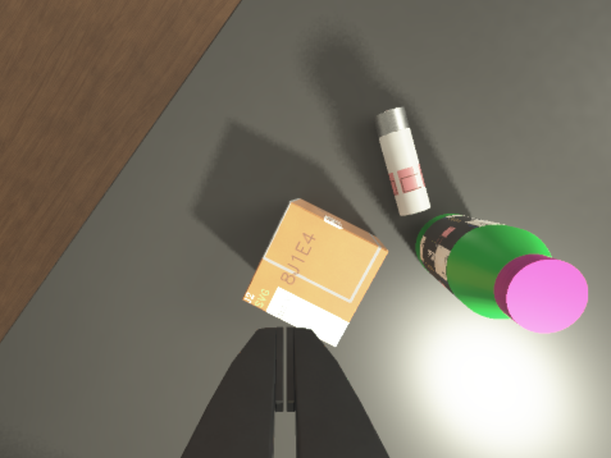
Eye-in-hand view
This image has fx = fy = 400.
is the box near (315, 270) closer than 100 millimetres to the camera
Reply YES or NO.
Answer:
NO
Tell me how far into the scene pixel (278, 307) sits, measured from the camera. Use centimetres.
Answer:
Estimated at 24.0 centimetres.
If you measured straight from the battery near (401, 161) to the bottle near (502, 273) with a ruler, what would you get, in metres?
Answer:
Approximately 0.122 metres.
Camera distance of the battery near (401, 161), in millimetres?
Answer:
I'd estimate 272 millimetres.
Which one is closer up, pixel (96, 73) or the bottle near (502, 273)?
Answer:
It looks like the bottle near (502, 273) is nearer.
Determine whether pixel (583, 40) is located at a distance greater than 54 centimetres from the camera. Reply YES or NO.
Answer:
NO
